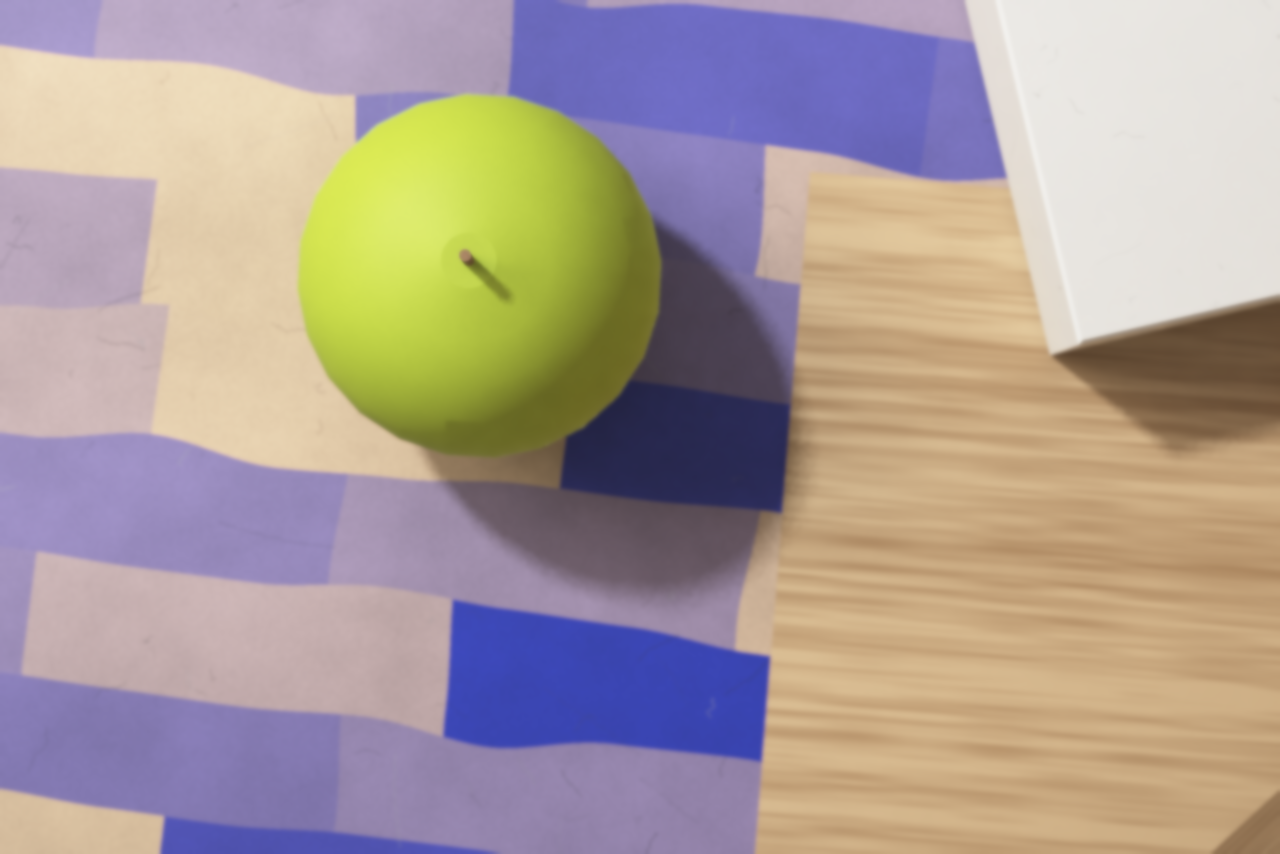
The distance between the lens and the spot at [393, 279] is 491 millimeters.
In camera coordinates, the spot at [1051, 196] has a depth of 525 millimeters.
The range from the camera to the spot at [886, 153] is 564 millimeters.
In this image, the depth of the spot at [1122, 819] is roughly 558 millimeters.
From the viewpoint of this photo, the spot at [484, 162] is 494 millimeters away.
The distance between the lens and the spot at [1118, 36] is 526 millimeters.
